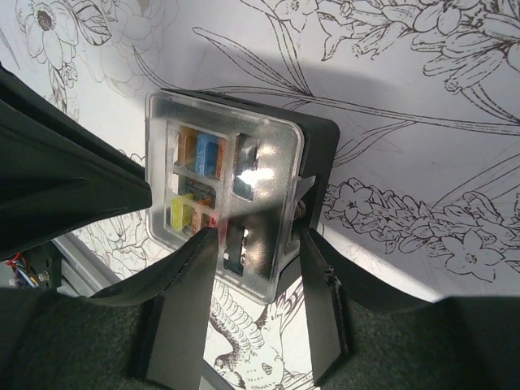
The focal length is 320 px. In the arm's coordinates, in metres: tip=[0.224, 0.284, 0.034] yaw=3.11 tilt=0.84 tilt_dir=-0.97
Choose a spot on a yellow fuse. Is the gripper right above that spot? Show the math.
Yellow fuse: at (181, 211)
Going straight down, the gripper lands at: (250, 235)
Offset right in the image ~ -0.038 m
Offset up in the image ~ 0.007 m
Image right, in the arm's axes = (cos(yaw), sin(yaw)) = (cos(3.11), sin(3.11)) = (-1.000, 0.032)
Image up, in the arm's axes = (-sin(yaw), cos(yaw)) = (-0.032, -1.000)
Move = offset right * image right + offset up * image up = -0.038 * (-1.000, 0.032) + 0.007 * (-0.032, -1.000) = (0.038, -0.008) m
New position = tip + move = (0.224, 0.284) + (0.038, -0.008) = (0.262, 0.276) m
Distance to move = sqrt(0.038**2 + (-0.008)**2) = 0.039 m
Lined up (within 0.02 m)? 0.039 >= 0.02, so no
